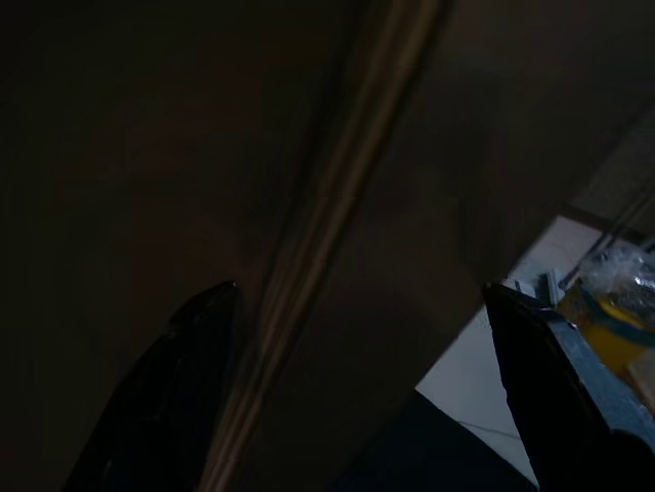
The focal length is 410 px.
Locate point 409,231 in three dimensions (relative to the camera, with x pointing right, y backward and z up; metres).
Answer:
(0.018, -0.092, 0.004)

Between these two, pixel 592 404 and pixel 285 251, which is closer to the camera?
pixel 592 404

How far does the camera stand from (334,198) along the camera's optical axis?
0.081 metres

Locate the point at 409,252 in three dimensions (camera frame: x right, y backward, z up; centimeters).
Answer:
(1.9, -9.6, -0.1)

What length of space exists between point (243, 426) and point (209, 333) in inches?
2.31

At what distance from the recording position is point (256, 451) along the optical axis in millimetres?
141

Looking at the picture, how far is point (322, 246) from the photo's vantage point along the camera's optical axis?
9.0 cm

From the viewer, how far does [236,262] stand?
0.102 m

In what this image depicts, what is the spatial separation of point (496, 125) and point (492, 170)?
11mm

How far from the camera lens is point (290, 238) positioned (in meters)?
0.092

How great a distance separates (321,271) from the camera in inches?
3.71

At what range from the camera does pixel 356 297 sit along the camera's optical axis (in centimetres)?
10.1

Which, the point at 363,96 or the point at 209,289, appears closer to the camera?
the point at 363,96

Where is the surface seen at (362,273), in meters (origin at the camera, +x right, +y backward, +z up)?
(0.008, -0.096, -0.006)

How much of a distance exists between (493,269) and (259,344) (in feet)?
0.217

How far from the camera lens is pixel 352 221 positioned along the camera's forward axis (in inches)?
3.39

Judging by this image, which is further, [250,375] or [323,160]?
[250,375]

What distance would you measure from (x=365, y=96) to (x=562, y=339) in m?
0.056

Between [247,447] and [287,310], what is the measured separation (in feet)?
0.216

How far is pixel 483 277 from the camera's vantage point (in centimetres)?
10.9
